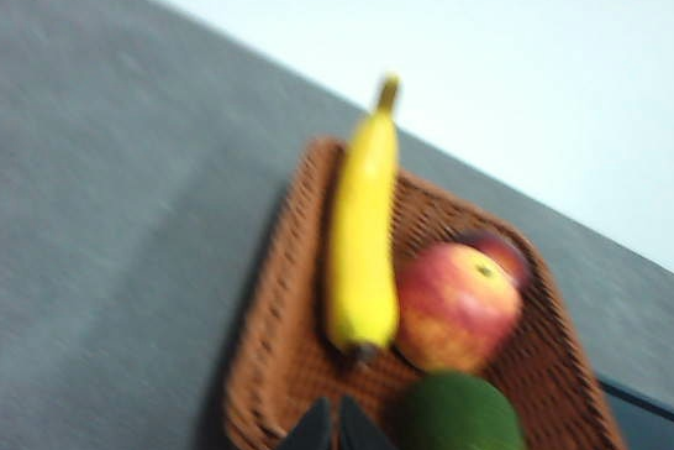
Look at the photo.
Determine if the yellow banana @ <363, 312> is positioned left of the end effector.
no

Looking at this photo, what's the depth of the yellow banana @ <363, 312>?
Around 27.9 cm.

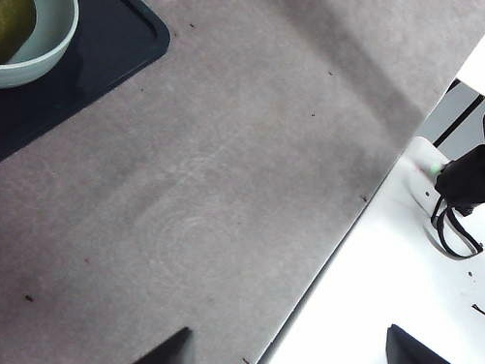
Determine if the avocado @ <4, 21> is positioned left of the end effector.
yes

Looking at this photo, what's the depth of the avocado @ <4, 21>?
Around 30.0 cm.

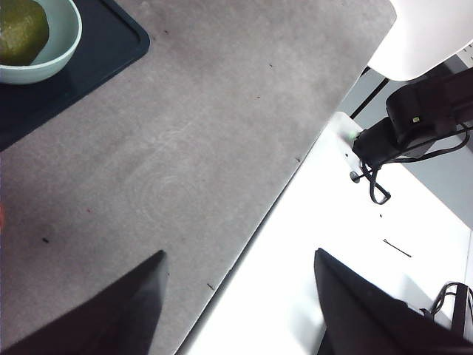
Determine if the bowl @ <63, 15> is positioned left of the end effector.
yes

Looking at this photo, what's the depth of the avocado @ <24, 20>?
Around 30.2 cm.

